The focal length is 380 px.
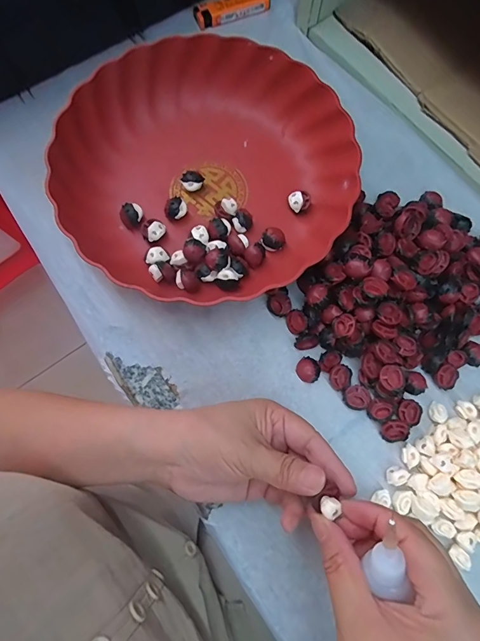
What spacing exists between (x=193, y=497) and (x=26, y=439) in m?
0.125

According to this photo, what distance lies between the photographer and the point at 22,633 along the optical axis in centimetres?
17.1

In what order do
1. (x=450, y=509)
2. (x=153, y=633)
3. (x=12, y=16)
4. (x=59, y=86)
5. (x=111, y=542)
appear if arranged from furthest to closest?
(x=59, y=86) → (x=12, y=16) → (x=450, y=509) → (x=111, y=542) → (x=153, y=633)

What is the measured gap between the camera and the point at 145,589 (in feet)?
0.776

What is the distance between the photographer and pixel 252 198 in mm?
345

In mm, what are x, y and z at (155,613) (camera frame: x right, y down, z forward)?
(-52, 180, 232)

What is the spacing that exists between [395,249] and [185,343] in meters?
0.182

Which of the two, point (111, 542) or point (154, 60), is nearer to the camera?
point (111, 542)

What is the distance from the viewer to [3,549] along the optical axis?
18.6 centimetres

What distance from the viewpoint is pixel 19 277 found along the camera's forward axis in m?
1.062

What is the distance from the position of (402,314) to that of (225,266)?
14.1cm

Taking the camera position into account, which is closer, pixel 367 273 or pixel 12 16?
pixel 367 273

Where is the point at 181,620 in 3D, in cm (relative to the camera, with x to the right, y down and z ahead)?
(-3.9, 19.9, 25.0)

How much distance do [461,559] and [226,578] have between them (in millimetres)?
214

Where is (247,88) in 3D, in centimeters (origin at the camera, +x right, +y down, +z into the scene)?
(0.7, -22.0, 35.6)

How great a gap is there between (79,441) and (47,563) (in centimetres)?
7.9

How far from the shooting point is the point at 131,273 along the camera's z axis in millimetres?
316

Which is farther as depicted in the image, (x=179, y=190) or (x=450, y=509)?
(x=179, y=190)

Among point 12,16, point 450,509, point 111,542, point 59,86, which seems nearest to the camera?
point 111,542

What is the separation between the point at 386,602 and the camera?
7.43 inches

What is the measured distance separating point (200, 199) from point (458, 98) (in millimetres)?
275

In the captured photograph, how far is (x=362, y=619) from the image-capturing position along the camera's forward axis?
0.183 metres

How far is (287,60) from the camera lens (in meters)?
0.333
